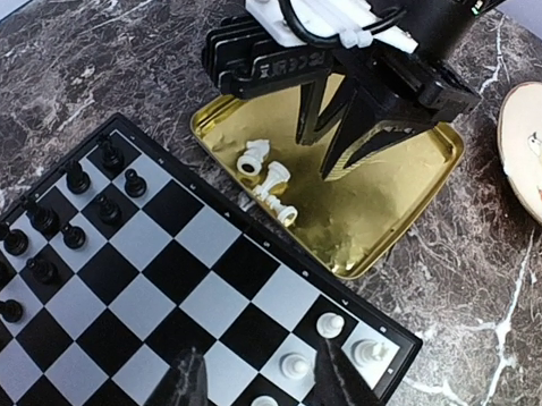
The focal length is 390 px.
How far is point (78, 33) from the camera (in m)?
0.369
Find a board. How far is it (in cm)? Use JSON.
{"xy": [185, 275], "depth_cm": 23.6}
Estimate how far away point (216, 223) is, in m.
0.255
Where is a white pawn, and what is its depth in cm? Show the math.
Pixel: (251, 162)
Endpoints: (245, 173), (261, 139)
Apparent size = sqrt((261 - 245)**2 + (173 - 139)**2) = 38 px
Real size ~ 2.9 cm
Depth = focal length * real size / apparent size = 390 * 2.9 / 38 = 29.8 cm
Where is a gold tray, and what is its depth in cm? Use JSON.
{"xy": [354, 218], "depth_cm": 27.8}
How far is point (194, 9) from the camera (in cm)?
39.3
